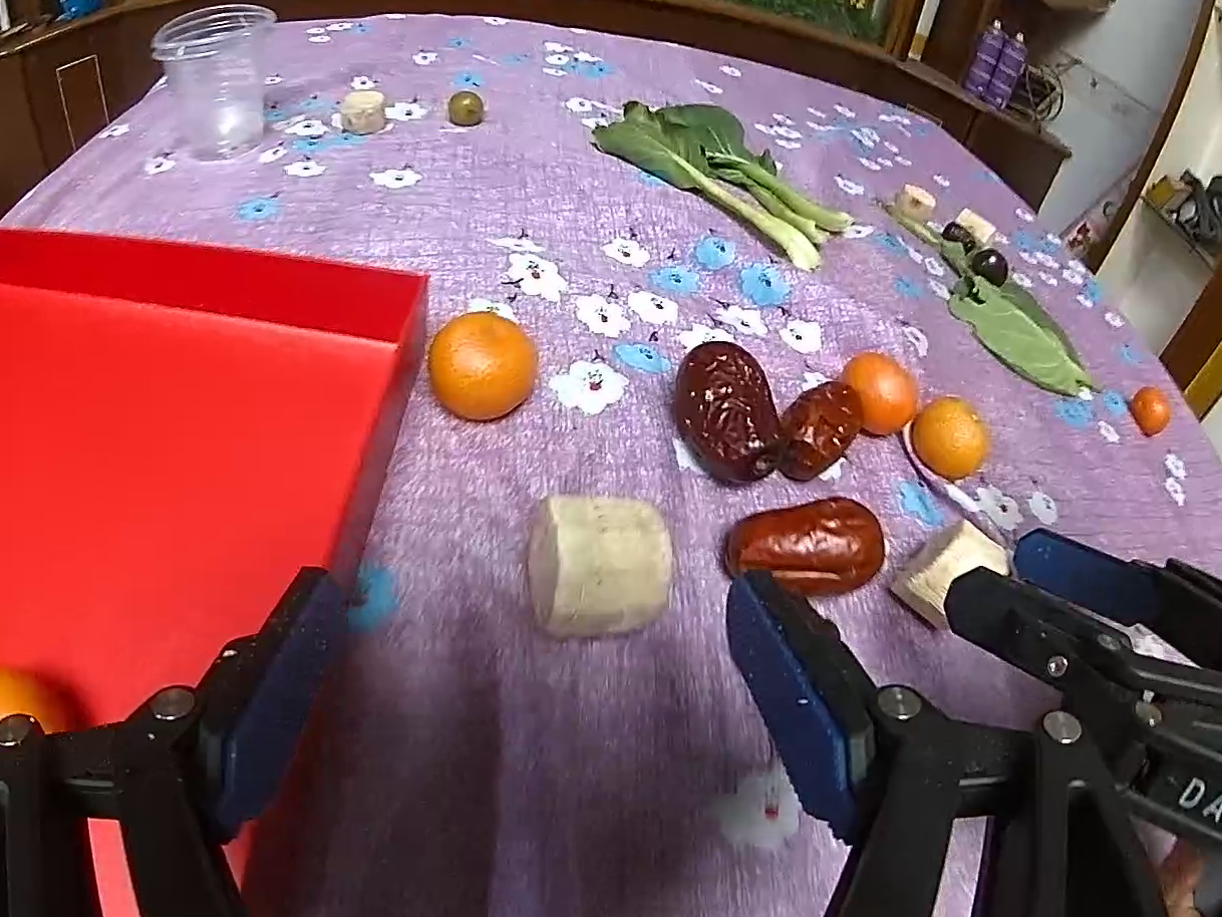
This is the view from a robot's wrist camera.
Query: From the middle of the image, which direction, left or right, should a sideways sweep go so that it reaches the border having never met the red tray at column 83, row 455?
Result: Right.
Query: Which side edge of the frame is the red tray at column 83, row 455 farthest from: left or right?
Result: Right.
